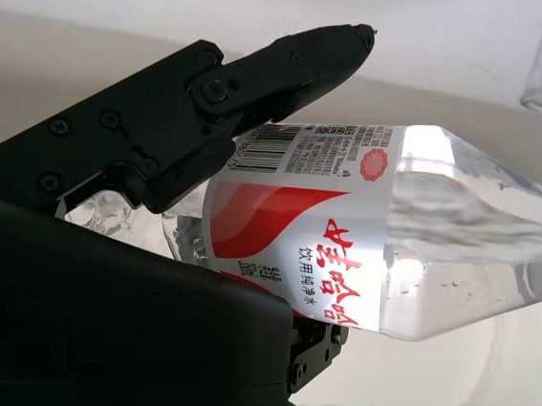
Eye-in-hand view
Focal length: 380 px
the depth at pixel (75, 138)? Answer in a sentence. I'd say 7.0 centimeters.
Less than 20 centimeters from the camera: is that where pixel (123, 121) is? Yes.
Would pixel (82, 116) be more than 14 centimeters from the camera in this shot? No.
Between pixel (51, 130) and pixel (123, 121), what's the distance? Tell me briefly. 1.3 centimeters
depth from camera for pixel (81, 149)
Answer in a sentence. The depth is 7.0 centimeters.
Between pixel (82, 116) and pixel (77, 166), how far is it? Tell me briefly. Looks like 1.0 centimeters.
Estimate the distance between the camera and pixel (51, 130). Tell me briefly. 6.8 centimeters or so.
Depth of pixel (15, 177) from the viewer? Answer in a sentence. Its depth is about 6.5 centimeters.
